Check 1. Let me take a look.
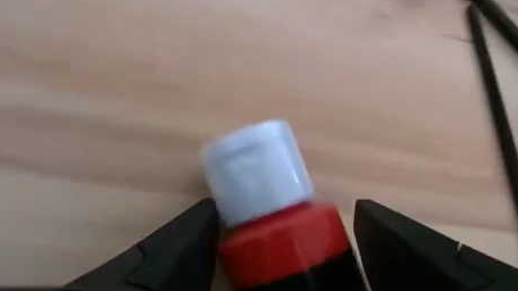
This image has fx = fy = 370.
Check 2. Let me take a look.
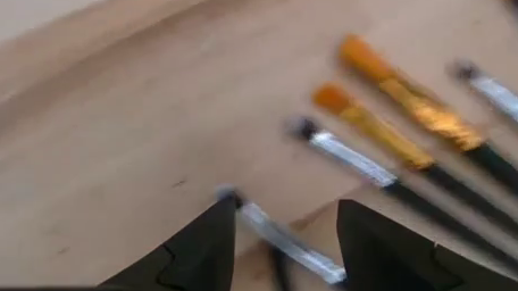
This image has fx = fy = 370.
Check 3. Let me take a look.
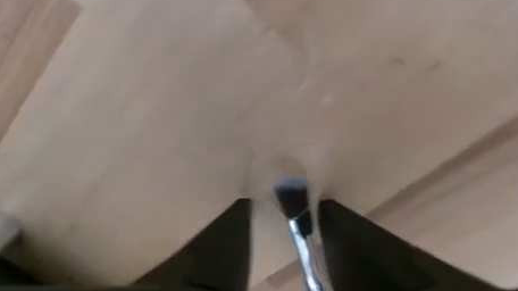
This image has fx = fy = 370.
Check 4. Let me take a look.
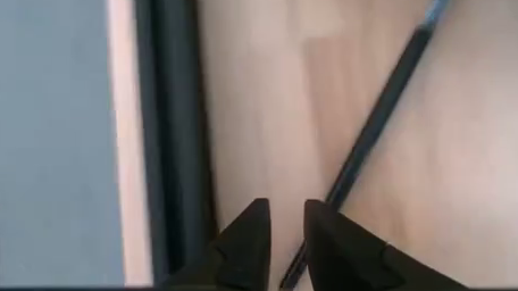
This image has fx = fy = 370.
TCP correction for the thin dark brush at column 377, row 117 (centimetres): right by 3.2, then up by 2.4
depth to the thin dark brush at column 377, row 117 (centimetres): 12.5
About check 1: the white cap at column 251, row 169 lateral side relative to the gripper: left
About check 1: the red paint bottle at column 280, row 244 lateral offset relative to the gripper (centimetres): left by 0.4
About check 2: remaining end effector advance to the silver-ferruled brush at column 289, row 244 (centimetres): 1.5
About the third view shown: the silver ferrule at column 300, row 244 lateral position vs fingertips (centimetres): right by 0.3
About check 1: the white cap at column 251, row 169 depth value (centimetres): 9.6
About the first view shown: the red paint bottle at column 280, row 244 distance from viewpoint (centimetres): 9.0
